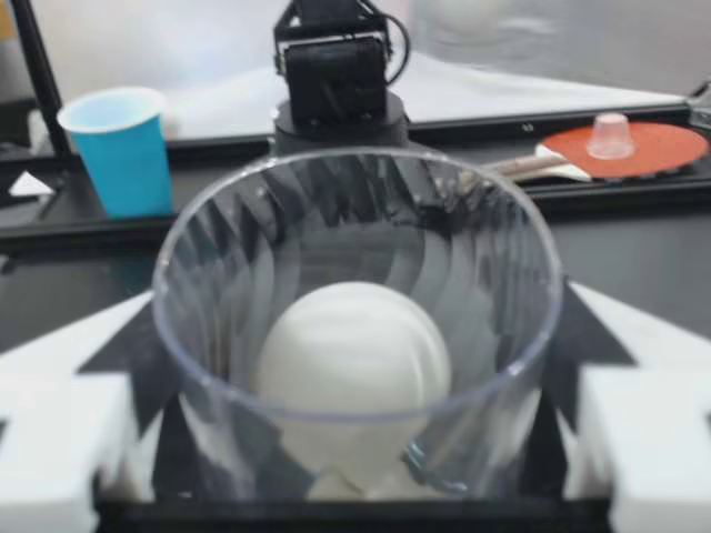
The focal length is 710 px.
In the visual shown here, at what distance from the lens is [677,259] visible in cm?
58.7

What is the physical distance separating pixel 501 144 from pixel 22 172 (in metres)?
0.528

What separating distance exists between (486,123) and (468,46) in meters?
0.219

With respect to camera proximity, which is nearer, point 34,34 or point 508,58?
point 34,34

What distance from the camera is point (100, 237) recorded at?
64.6 centimetres

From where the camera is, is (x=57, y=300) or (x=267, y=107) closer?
(x=57, y=300)

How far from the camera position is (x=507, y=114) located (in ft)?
2.636

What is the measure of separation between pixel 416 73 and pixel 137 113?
0.441m

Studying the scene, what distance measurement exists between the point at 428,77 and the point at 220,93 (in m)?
0.277

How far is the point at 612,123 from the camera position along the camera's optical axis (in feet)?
2.379

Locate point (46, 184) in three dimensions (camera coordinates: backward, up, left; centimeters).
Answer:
(-75.4, 9.8, 32.6)

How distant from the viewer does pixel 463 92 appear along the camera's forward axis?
89.9cm

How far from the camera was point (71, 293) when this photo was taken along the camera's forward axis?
0.585 meters

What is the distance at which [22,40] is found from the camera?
0.690 m

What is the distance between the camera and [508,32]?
0.921 metres

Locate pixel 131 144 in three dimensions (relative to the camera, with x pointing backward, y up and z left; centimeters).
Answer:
(-61.8, 11.5, 19.2)

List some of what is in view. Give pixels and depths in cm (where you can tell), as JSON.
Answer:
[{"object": "ball", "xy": [350, 368]}, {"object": "blue cup", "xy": [117, 150], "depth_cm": 61.4}]
